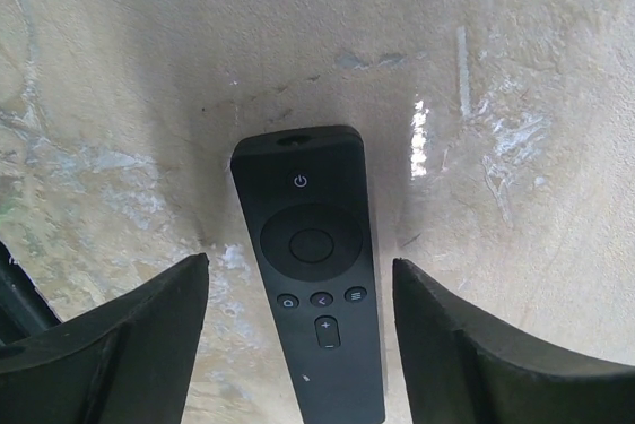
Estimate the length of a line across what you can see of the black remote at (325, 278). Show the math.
Physical span: about 3.6 cm
Edges: (265, 286), (372, 273)
Span in the image = sqrt((372 - 265)^2 + (286 - 273)^2) = 108 px
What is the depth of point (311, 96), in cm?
12.5
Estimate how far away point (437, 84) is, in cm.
12.4
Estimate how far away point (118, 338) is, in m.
0.083
